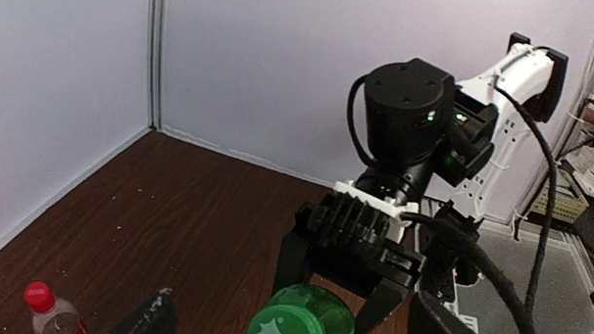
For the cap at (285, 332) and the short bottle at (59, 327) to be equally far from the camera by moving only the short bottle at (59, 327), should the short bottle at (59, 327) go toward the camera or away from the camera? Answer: Toward the camera.
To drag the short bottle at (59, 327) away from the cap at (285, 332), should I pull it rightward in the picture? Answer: No.
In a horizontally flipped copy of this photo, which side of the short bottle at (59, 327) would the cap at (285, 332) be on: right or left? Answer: Left.
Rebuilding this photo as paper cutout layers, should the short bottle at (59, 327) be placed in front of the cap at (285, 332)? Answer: No.
